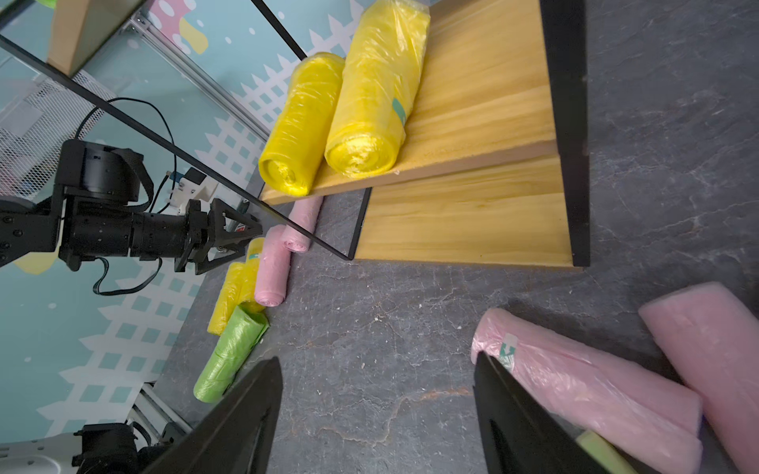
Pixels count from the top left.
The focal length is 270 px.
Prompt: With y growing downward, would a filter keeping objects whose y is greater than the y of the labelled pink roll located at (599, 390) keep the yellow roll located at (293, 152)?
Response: no

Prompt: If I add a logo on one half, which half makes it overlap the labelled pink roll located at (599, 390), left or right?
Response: right

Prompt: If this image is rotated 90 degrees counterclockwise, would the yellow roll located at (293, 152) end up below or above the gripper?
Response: below

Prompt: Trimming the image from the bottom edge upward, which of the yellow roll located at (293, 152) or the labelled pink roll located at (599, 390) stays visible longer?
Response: the yellow roll

